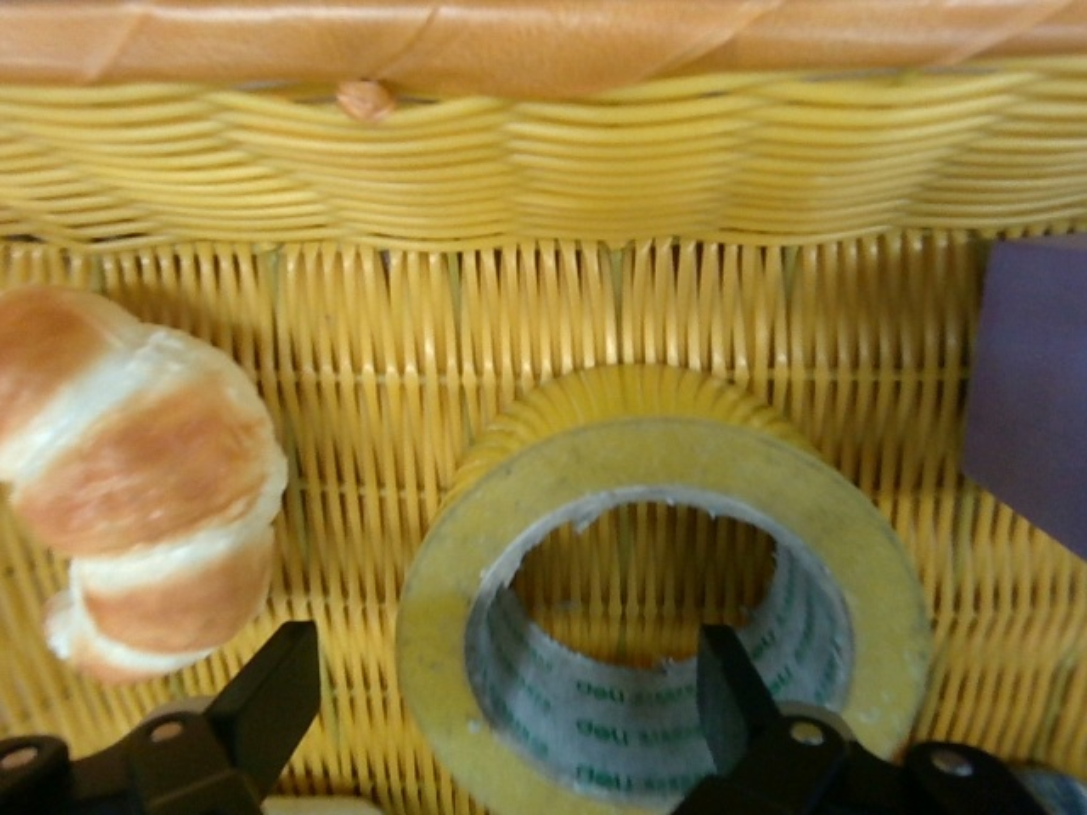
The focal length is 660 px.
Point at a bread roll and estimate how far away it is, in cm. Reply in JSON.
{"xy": [136, 460], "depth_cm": 13.3}
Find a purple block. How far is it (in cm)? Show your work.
Location: (1038, 391)
Edge pixels: (1025, 241), (1025, 517)
Apparent span = 517 - 241 = 276 px
Physical span ≈ 6.2 cm
Depth = focal length * physical span / apparent span = 660 * 6.2 / 276 = 14.8 cm
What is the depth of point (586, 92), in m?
0.11
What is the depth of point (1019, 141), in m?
0.12
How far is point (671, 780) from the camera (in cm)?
16.2
